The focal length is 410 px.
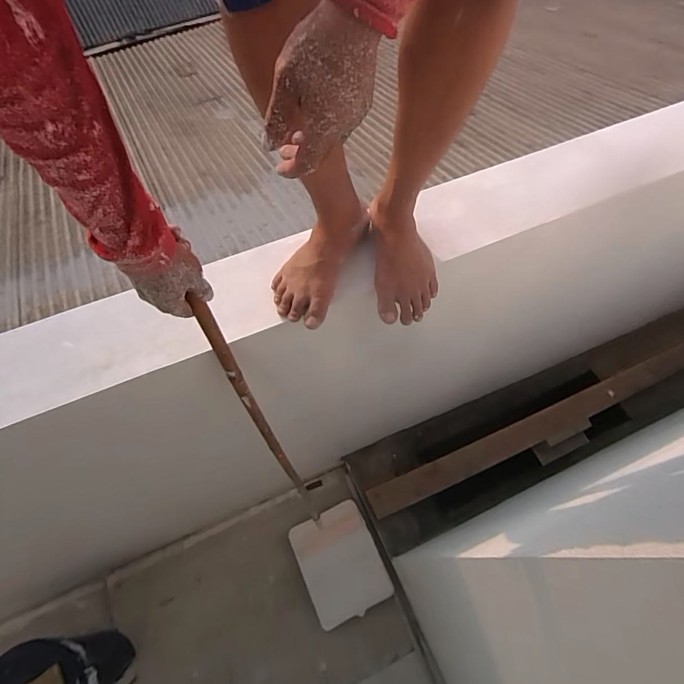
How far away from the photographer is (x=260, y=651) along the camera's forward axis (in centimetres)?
144.8

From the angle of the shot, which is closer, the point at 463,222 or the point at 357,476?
the point at 463,222

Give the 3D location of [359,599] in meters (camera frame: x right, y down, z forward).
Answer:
(0.064, 0.930, 1.487)

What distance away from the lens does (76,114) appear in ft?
0.97

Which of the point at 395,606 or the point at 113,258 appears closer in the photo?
the point at 113,258

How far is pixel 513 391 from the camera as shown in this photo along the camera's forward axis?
1.94m

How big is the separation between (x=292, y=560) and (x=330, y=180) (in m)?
1.50

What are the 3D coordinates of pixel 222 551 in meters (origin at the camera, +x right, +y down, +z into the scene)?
(-0.469, 0.826, 1.618)

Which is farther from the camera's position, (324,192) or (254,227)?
(254,227)

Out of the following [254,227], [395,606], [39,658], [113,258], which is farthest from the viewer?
[254,227]

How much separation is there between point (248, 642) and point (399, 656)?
540 millimetres

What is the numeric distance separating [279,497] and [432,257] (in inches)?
53.39

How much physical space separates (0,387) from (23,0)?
20.38 inches

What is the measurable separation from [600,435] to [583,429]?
0.08 m

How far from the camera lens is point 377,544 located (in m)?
1.56

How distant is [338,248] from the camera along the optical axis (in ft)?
2.01

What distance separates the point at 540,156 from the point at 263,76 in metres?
0.58

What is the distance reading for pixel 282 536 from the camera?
5.378 ft

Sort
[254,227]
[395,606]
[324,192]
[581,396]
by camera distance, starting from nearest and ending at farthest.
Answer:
1. [324,192]
2. [395,606]
3. [581,396]
4. [254,227]

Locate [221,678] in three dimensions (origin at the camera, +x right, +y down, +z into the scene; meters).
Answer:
(-0.411, 1.150, 1.404)

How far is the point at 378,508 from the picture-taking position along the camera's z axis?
60.54 inches

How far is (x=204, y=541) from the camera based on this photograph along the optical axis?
1641 millimetres

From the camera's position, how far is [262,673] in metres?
1.41
